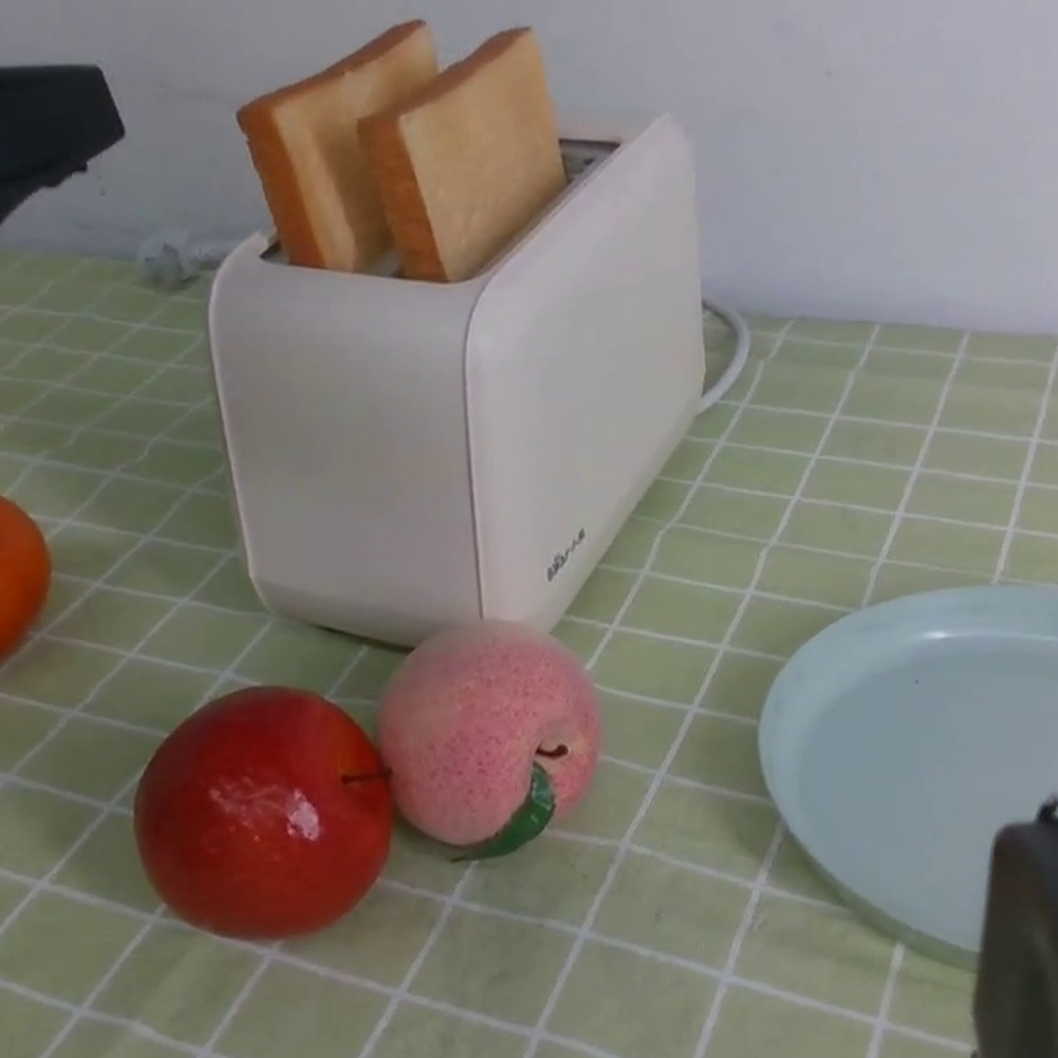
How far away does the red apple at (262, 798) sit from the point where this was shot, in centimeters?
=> 43.9 cm
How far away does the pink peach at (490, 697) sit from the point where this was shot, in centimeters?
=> 46.6 cm
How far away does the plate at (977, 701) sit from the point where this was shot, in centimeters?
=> 53.9 cm
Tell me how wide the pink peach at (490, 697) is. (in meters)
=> 0.075 m
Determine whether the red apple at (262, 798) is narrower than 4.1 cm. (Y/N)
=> N
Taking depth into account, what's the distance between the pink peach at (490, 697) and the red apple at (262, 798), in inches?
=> 3.2 in
